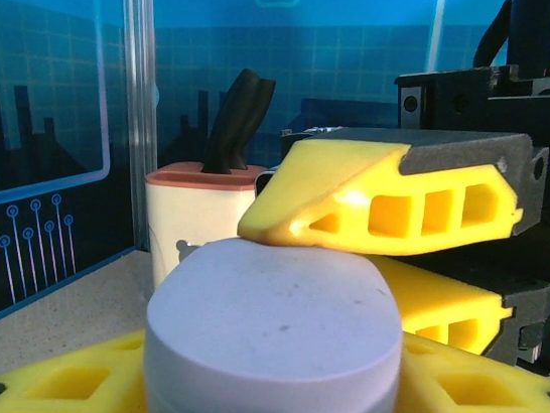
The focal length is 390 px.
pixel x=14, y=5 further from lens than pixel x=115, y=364 yes
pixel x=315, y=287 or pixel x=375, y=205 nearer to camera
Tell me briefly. Pixel x=315, y=287, by the look of it.
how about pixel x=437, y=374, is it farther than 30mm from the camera yes
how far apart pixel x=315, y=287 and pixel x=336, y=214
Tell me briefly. 21mm or so.
